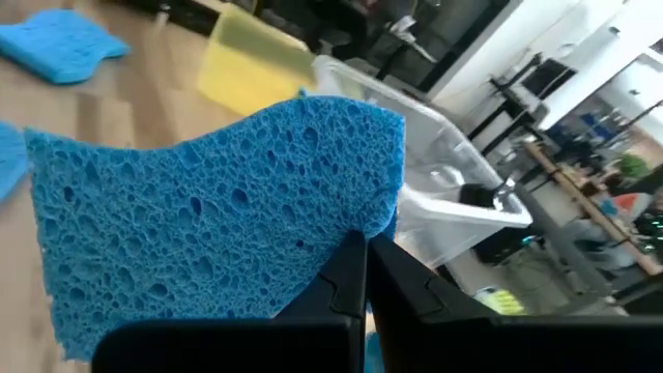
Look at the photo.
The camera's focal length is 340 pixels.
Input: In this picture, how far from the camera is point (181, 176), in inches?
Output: 4.1 inches.
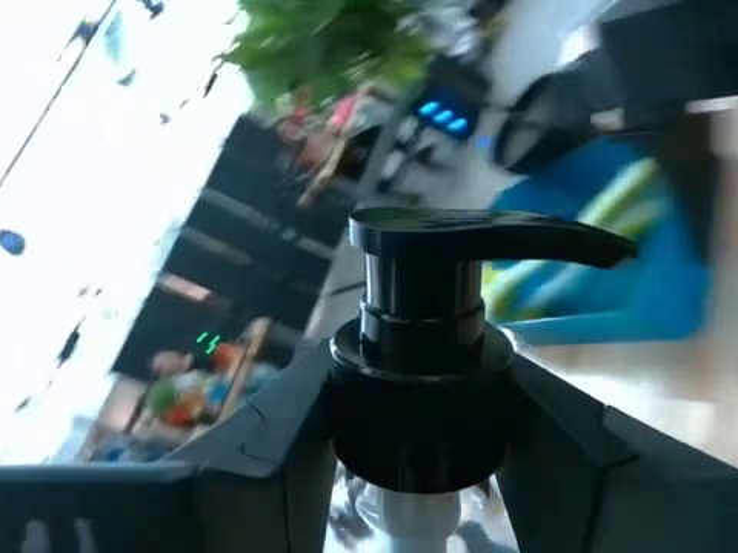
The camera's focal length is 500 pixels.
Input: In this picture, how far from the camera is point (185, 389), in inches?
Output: 126.7 inches.
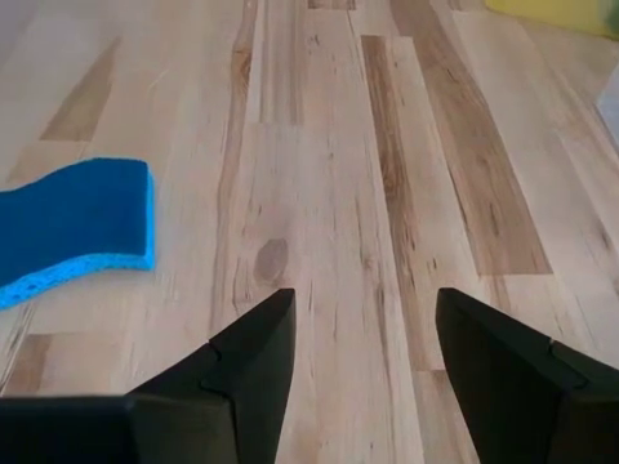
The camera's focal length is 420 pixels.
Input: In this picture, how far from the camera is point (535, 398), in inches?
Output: 2.4 inches.
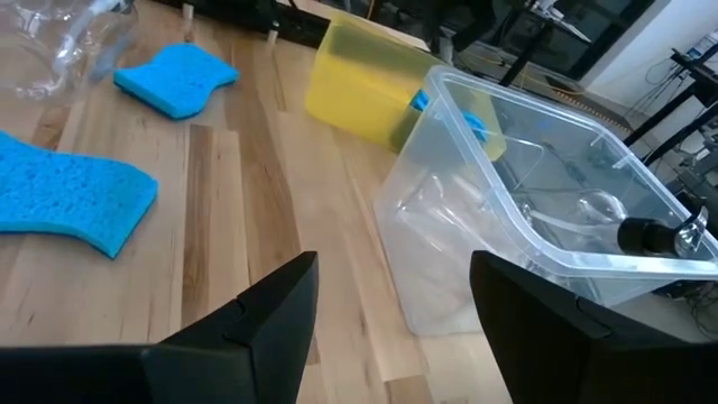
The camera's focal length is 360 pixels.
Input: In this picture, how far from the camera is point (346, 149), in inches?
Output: 16.5 inches.
